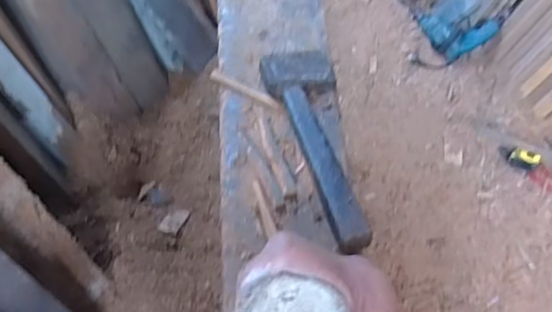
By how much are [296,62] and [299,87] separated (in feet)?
0.174

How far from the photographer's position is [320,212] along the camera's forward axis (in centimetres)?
69.8

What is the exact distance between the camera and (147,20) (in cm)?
136.9

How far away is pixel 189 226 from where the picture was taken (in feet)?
4.022

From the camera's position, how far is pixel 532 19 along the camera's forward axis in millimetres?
1468

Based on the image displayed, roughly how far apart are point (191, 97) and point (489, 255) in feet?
2.886

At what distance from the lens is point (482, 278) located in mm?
1270

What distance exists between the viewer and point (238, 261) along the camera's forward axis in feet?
2.221

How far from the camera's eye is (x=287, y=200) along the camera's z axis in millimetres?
707

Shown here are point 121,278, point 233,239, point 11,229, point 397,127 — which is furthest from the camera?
point 397,127

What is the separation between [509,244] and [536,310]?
16.5 cm

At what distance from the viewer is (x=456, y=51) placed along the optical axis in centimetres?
160.2

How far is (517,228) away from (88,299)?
40.14 inches

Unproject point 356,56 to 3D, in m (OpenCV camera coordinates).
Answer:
(0.243, -0.301, 1.597)

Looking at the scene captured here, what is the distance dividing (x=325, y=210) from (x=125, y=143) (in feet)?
2.485

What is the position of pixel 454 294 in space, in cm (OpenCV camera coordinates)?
(42.4, 32.9, 125.4)

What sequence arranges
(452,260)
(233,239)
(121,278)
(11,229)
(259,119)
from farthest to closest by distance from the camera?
(452,260)
(121,278)
(11,229)
(259,119)
(233,239)

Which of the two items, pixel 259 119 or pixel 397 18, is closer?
pixel 259 119

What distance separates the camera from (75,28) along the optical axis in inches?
46.50

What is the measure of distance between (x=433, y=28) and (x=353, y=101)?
35.0cm

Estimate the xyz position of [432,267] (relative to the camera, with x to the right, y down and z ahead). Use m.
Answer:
(0.382, 0.271, 1.289)

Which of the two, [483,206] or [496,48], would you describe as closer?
[483,206]

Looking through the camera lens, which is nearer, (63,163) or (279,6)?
(279,6)
